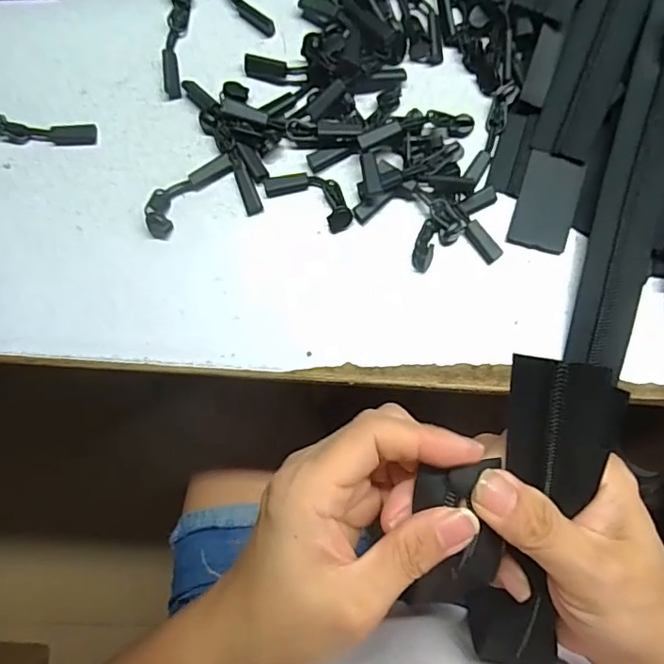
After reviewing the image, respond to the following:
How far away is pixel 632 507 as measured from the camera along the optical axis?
18.9 centimetres

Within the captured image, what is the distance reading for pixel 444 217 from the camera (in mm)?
285

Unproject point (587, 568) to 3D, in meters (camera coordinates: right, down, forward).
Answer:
(0.088, 0.082, 0.174)

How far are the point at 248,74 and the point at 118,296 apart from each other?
14.1 cm

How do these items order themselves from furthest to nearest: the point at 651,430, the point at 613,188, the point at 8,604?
the point at 8,604 → the point at 651,430 → the point at 613,188

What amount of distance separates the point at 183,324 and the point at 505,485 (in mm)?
187

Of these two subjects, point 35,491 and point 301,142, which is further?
point 35,491

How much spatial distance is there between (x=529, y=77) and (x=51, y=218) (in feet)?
0.877

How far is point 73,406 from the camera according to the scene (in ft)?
4.453

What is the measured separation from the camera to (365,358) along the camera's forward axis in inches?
11.19

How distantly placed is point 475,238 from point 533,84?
3.37 inches

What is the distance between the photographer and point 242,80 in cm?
31.1

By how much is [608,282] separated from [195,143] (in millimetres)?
232

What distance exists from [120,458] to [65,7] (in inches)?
50.56

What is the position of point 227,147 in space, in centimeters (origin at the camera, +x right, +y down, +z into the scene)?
(-5.5, -9.7, 30.3)

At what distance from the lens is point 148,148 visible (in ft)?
1.023

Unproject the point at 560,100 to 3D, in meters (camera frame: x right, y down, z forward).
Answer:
(0.120, -0.119, 0.288)

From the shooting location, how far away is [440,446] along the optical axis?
0.595 feet

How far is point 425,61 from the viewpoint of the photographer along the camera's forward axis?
0.307m

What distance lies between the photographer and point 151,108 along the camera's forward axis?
1.030 feet

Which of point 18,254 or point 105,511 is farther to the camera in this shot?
point 105,511

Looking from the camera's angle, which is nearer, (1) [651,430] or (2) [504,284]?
(2) [504,284]

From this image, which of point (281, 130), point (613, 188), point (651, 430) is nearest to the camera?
point (613, 188)
